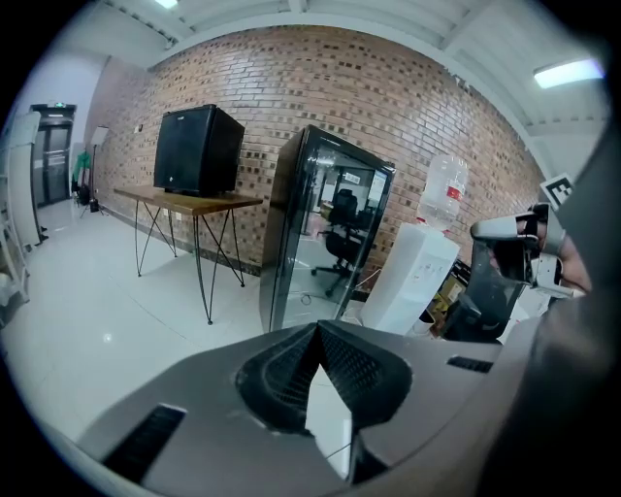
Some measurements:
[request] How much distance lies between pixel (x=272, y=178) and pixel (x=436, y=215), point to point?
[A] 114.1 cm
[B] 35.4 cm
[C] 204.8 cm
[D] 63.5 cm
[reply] [A]
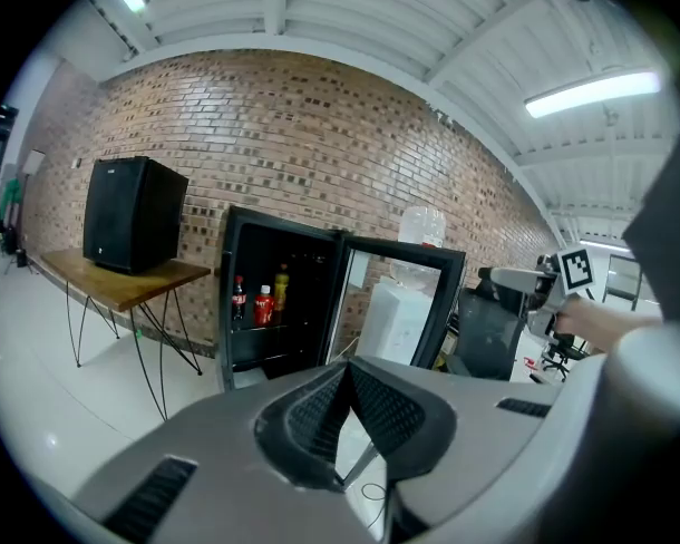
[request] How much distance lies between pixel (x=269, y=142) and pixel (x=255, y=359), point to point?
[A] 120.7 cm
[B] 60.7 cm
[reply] [A]
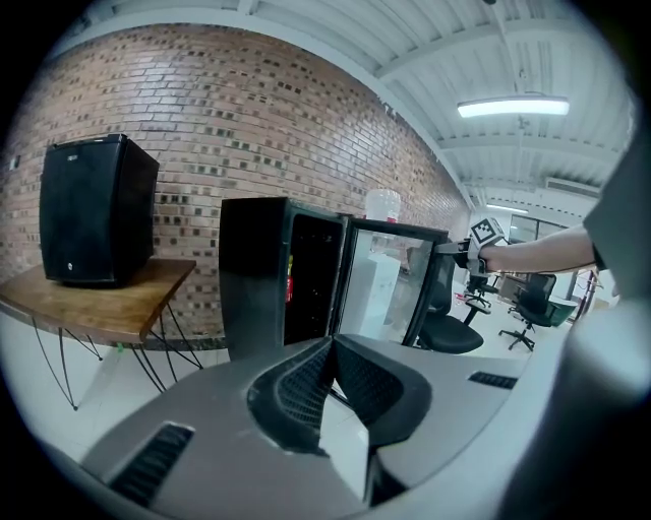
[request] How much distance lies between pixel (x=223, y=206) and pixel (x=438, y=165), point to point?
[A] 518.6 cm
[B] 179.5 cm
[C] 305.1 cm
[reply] [C]
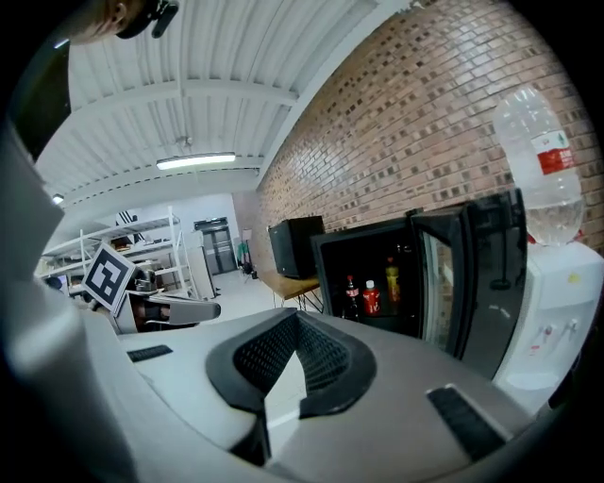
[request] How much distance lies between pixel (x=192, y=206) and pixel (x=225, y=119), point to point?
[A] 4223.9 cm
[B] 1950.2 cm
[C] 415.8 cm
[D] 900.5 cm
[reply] [C]
